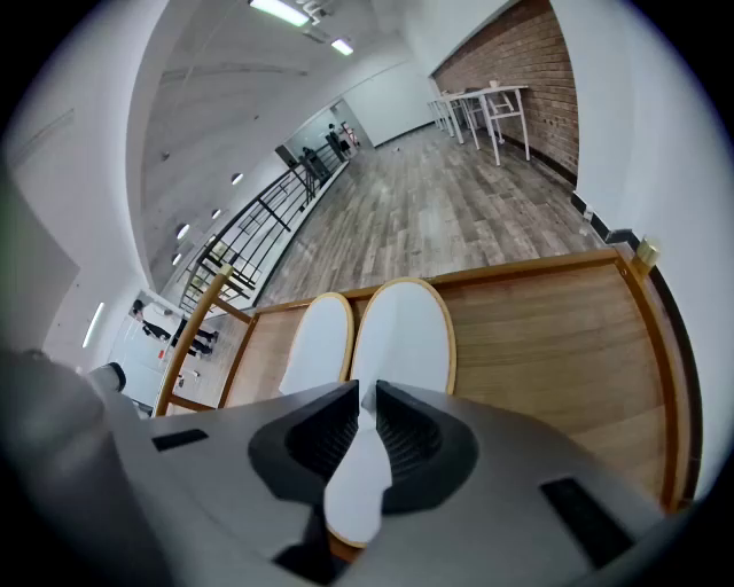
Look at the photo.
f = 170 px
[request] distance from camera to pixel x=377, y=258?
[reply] The camera sees pixel x=377, y=258 at a depth of 1.39m.
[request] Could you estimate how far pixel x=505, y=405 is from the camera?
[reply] Pixel x=505, y=405 has a depth from the camera of 0.10m.
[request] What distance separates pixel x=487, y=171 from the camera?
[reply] The range from the camera to pixel x=487, y=171 is 1.28m.
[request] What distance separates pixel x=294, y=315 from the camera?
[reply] Looking through the camera, pixel x=294, y=315 is about 0.31m away.
